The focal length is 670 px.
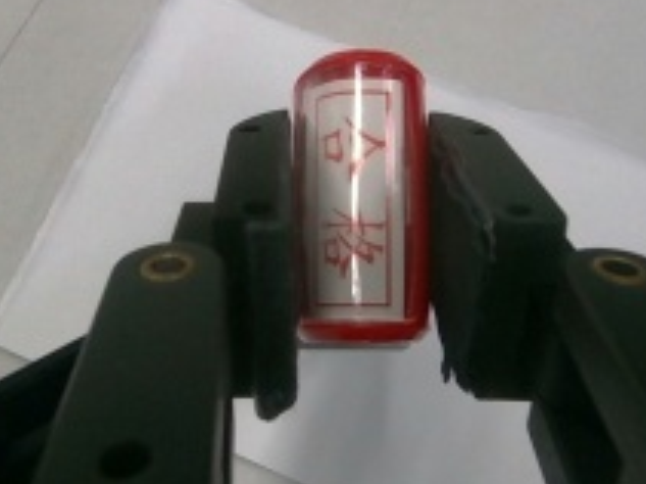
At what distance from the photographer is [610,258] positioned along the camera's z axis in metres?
0.083

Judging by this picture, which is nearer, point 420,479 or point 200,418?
point 200,418

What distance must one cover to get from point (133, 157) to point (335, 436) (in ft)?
0.281

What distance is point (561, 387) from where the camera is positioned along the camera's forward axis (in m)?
0.082

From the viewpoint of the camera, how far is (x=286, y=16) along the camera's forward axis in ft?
0.601

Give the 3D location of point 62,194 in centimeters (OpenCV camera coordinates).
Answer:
(-6.6, -1.2, 16.6)

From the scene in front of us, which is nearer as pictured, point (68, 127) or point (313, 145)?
point (313, 145)

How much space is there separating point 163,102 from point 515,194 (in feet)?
0.369

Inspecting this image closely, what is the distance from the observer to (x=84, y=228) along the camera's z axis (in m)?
0.164

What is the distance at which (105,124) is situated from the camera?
0.562 feet

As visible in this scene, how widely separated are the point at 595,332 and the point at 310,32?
13.4 cm

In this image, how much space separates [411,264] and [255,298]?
29 mm

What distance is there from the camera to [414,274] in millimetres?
105

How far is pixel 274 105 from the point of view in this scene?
0.574 ft

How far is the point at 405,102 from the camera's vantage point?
10.7 centimetres

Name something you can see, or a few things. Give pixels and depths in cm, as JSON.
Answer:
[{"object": "red cylindrical stamp", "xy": [359, 194], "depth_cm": 10.4}]

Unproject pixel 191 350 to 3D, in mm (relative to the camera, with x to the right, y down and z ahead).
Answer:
(-13, 11, 67)

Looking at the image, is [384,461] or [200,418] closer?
[200,418]
